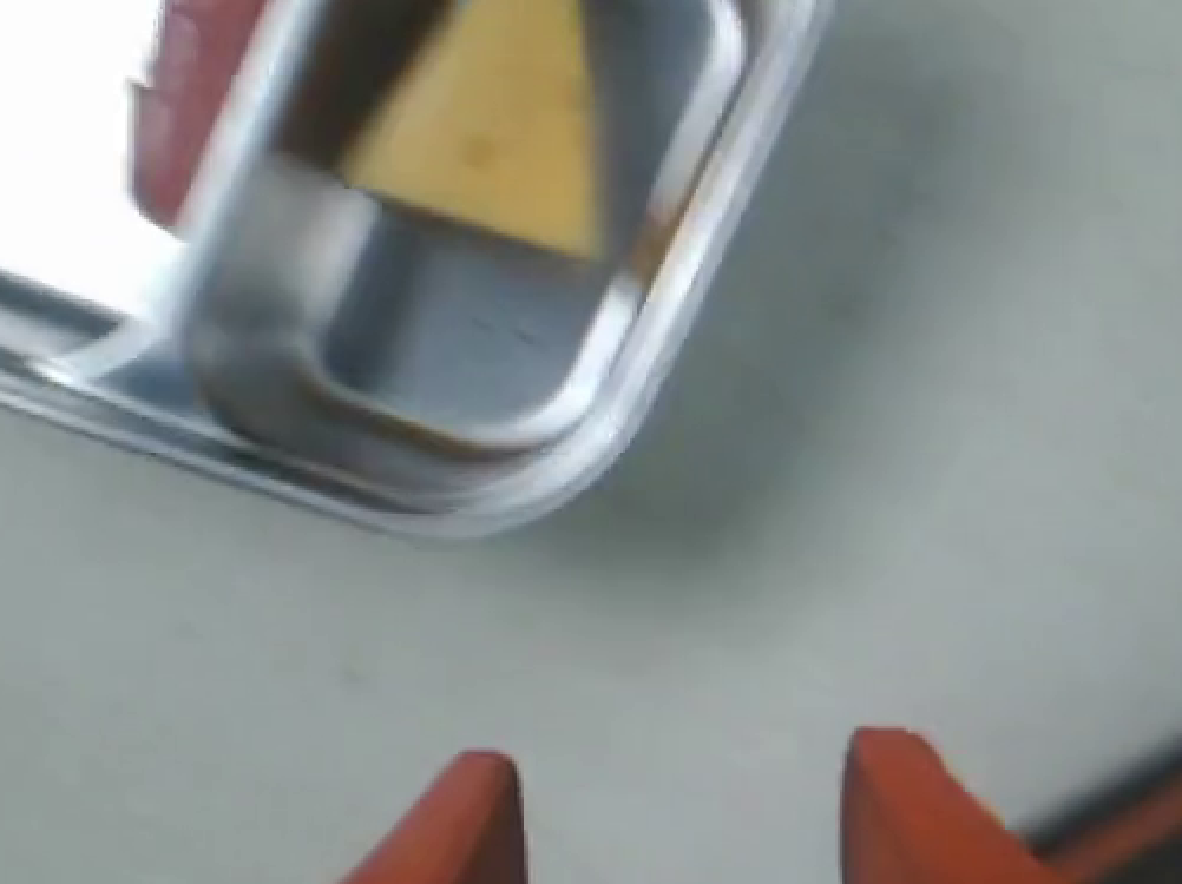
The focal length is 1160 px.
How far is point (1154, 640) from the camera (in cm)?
26.8
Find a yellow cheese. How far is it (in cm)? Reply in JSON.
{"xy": [482, 135], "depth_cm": 22.3}
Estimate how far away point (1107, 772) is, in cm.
27.3
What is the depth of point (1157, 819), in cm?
26.6
